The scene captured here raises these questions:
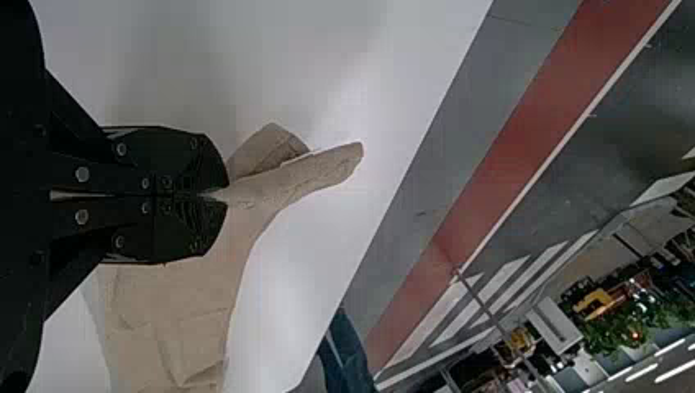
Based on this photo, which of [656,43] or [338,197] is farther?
[656,43]

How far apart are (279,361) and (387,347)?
4149 mm

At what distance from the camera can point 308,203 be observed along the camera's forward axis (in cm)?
46.2

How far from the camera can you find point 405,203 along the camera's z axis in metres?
2.229

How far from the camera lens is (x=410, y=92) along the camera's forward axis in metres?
0.402

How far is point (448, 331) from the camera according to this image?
5.583 meters

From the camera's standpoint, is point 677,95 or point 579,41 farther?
point 677,95

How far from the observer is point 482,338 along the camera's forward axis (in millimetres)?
7730

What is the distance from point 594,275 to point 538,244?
571.6 cm

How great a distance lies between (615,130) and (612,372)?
10.216m

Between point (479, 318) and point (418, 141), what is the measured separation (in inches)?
250.40

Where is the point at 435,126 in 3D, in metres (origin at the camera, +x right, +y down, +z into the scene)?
(0.447, -0.349, 1.815)

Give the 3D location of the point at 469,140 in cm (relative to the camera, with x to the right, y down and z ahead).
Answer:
(70.6, -32.0, 205.4)

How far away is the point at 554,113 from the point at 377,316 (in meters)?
2.375

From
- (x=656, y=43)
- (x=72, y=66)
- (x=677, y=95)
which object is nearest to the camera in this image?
(x=72, y=66)

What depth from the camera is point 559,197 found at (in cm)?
360.6

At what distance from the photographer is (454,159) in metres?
2.130

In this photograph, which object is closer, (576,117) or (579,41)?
(579,41)

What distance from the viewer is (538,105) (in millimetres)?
2156

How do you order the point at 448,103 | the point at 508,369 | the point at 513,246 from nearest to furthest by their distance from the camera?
1. the point at 448,103
2. the point at 513,246
3. the point at 508,369

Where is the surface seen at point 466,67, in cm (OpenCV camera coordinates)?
(54.3, -58.4, 162.1)

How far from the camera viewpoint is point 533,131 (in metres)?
2.360

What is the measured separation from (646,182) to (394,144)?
6185 mm
